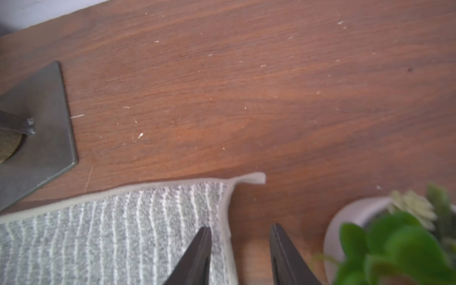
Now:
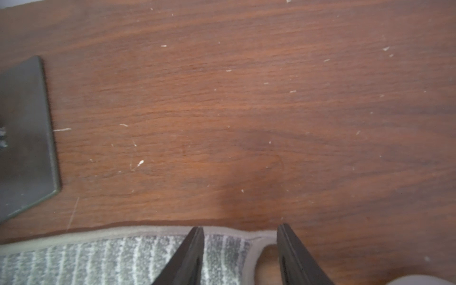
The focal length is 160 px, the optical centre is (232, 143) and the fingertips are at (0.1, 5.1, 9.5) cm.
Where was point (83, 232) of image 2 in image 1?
[97, 192]
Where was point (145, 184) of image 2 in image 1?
[145, 151]
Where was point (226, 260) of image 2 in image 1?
[211, 202]
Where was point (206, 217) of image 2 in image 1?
[195, 172]
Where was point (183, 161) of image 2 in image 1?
[175, 130]
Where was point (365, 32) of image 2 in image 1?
[322, 11]
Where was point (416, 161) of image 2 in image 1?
[367, 110]
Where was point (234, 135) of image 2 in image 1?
[216, 105]
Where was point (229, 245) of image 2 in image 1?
[211, 188]
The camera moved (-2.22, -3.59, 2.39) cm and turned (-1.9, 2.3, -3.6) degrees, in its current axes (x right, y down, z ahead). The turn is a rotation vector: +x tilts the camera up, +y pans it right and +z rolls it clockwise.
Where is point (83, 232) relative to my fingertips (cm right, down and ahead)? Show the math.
In image 1: (97, 192)
Lens distortion: small
Without the rotation = (97, 192) rotated by (1.9, -2.3, 3.6) degrees = (84, 179)
Shift in y = 179 - 232 = -53 px
Pixels from centre = 179 - 143 = 36 px
Depth = (focal length * move down - pixels from centre * move ahead) / shift = (160 * (-3.59) - 36 * 2.39) / (-53) = (-574.4 - 86.04) / (-53) = -660.44 / (-53) = 12.5 cm
Right of the camera: about -11.8 cm
Down from the camera: about 6.5 cm
From the fingertips = (right, down, depth) - fingertips = (-11.8, 6.5, 12.5) - (0.1, 5.1, 9.5) = (-11.9, 1.4, 3.0) cm
Is that point where the fingertips would close? no
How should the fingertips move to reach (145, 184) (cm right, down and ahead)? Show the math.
In image 1: (145, 151)
Lens distortion: small
Without the rotation = (145, 151) rotated by (1.9, -2.3, 3.6) degrees = (136, 140)
Shift in y = 140 - 184 = -44 px
Pixels from centre = 140 - 143 = -3 px
Depth = (focal length * move down - pixels from centre * move ahead) / shift = (160 * (-3.59) - (-3) * 2.39) / (-44) = (-574.4 - (-7.17)) / (-44) = -567.23 / (-44) = 12.9 cm
Right of the camera: about -7.1 cm
Down from the camera: about 3.1 cm
From the fingertips = (right, down, depth) - fingertips = (-7.1, 3.1, 12.9) - (0.1, 5.1, 9.5) = (-7.2, -2.0, 3.4) cm
Is that point where the fingertips would close? no
